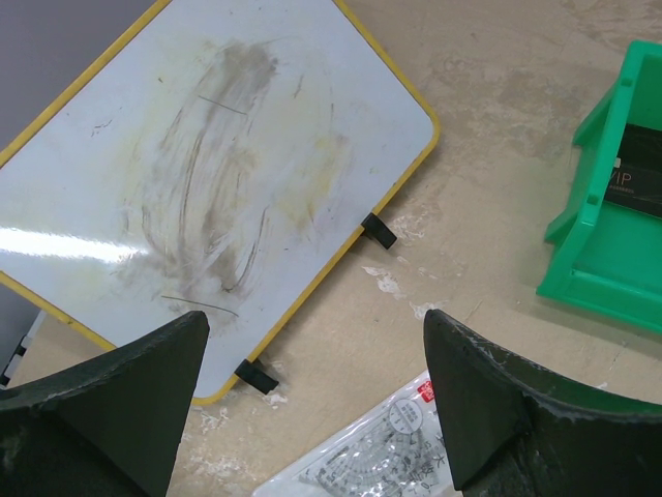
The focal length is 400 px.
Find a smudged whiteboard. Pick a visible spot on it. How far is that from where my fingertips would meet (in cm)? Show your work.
Where the fingertips would meet: at (313, 319), depth ≈ 14.8 cm
Smudged whiteboard: at (208, 176), depth ≈ 28.2 cm
Ahead = object depth − fingertip depth = 28.2 − 14.8 = 13.4 cm
Right of the fingertips ≈ -8.2 cm
Down from the fingertips ≈ -7.8 cm
Straight-line distance = √(ahead² + right² + down²) = √(13.4² + (-8.2)² + (-7.8)²) = 17.5 cm
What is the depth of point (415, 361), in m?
0.316
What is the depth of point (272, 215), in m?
0.300
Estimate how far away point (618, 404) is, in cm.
6.4
